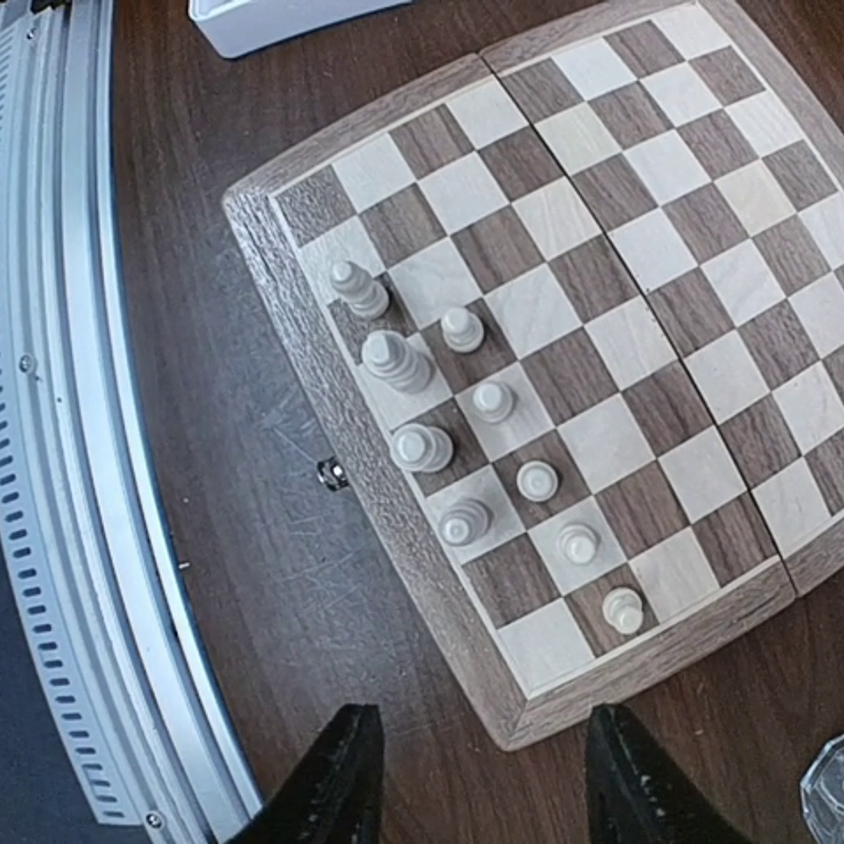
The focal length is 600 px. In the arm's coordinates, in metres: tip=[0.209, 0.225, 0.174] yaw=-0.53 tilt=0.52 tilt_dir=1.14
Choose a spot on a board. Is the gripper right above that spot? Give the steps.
Board: at (725, 347)
Going straight down, the gripper lands at: (503, 592)
Offset right in the image ≈ 0.093 m
Offset up in the image ≈ 0.096 m
Image right, in the arm's axes = (cos(yaw), sin(yaw)) = (cos(-0.53), sin(-0.53)) = (0.863, -0.506)
Image up, in the arm's axes = (-sin(yaw), cos(yaw)) = (0.506, 0.863)
Move = offset right × image right + offset up × image up = 0.093 × (0.863, -0.506) + 0.096 × (0.506, 0.863) = (0.129, 0.036) m
New position = tip + move = (0.209, 0.225) + (0.129, 0.036) = (0.338, 0.261) m
Distance to move = √(0.129² + 0.036²) = 0.134 m
Lined up (within 0.02 m)? 0.134 ≥ 0.02, so no
